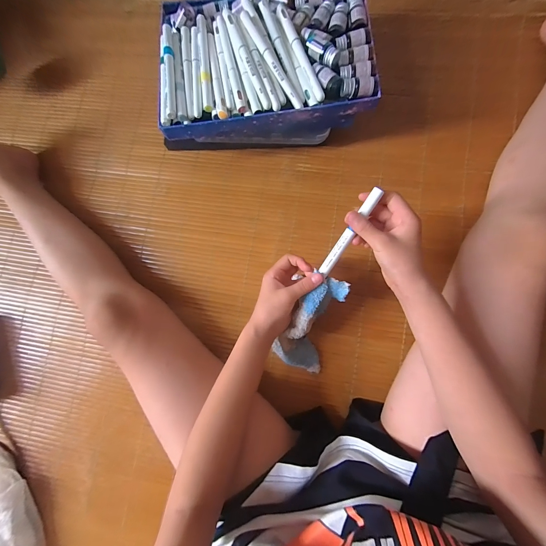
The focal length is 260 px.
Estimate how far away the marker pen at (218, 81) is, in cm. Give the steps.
Opposite edges: (212, 34), (222, 119)
Physical size across the view ≈ 10.8 cm
Apparent size = √((222 − 212)² + (119 − 34)²) = 86 px
Distance = focal length × physical size / apparent size = 260 × 10.8 / 86 = 32.7 cm
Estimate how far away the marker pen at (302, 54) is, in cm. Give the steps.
Opposite edges: (278, 4), (322, 102)
Physical size across the view ≈ 13.0 cm
Apparent size = √((322 − 278)² + (102 − 4)²) = 107 px
Distance = focal length × physical size / apparent size = 260 × 13.0 / 107 = 31.6 cm
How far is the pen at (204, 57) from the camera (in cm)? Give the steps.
Opposite edges: (201, 14), (208, 112)
Physical size across the view ≈ 12.6 cm
Apparent size = √((208 − 201)² + (112 − 14)²) = 98 px
Distance = focal length × physical size / apparent size = 260 × 12.6 / 98 = 33.4 cm
